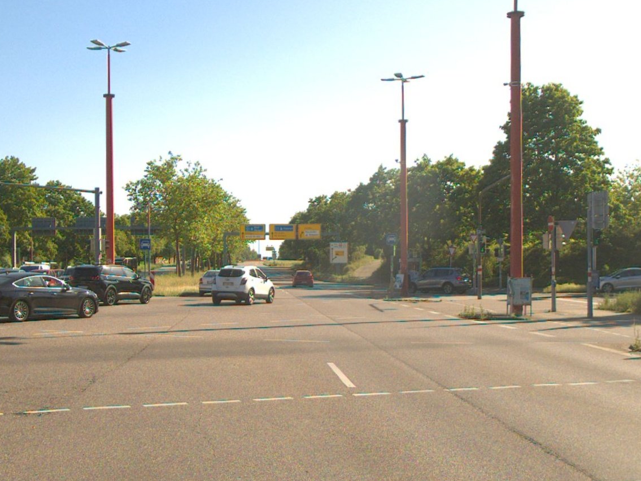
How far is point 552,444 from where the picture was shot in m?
8.46

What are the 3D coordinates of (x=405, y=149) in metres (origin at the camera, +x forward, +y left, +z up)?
(55.83, -5.12, 5.22)

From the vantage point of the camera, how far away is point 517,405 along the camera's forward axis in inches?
430

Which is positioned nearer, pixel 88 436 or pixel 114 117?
pixel 88 436

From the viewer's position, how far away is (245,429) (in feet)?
29.5

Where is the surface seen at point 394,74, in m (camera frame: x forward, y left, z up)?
(54.70, -4.35, 9.30)

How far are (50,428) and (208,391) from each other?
3093 millimetres

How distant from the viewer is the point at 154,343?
18.5 meters

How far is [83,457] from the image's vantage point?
24.6 ft

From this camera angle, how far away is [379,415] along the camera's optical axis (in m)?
9.93

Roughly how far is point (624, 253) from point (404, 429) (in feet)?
209

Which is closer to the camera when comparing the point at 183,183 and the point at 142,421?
the point at 142,421

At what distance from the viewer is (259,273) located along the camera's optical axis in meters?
41.2

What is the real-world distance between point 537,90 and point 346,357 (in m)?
55.7

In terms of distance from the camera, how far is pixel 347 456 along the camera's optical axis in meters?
7.76

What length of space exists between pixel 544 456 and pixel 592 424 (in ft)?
6.39

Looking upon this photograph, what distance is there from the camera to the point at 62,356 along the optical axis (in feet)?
51.9

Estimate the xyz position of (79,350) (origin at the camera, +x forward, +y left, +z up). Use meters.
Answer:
(17.06, 4.58, -1.99)

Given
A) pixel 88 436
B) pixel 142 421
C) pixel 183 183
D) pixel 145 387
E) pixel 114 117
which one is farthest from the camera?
pixel 183 183

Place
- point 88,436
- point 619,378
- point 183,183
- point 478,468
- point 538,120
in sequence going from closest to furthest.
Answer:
point 478,468
point 88,436
point 619,378
point 538,120
point 183,183

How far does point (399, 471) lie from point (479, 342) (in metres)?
12.9

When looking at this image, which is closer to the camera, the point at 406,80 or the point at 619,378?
the point at 619,378

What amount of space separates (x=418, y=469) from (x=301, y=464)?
95 centimetres
